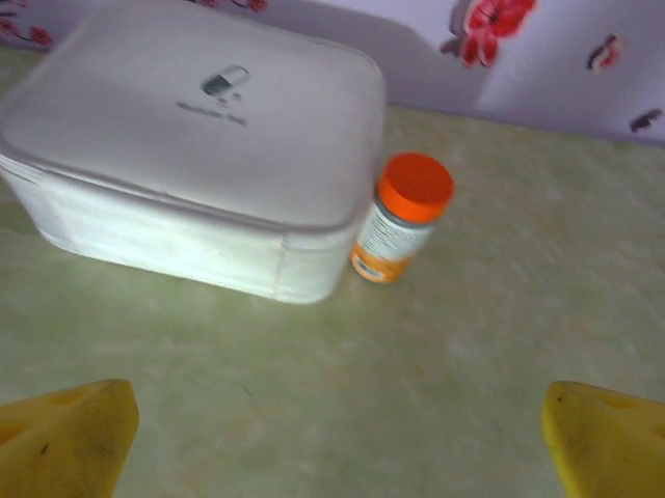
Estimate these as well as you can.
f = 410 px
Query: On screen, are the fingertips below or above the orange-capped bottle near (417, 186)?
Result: below
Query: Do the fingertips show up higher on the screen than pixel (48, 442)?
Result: yes
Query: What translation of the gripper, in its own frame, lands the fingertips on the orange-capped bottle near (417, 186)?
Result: right: 5.3 cm; down: 2.7 cm; forward: 19.8 cm
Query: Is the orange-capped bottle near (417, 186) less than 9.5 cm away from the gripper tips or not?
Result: no
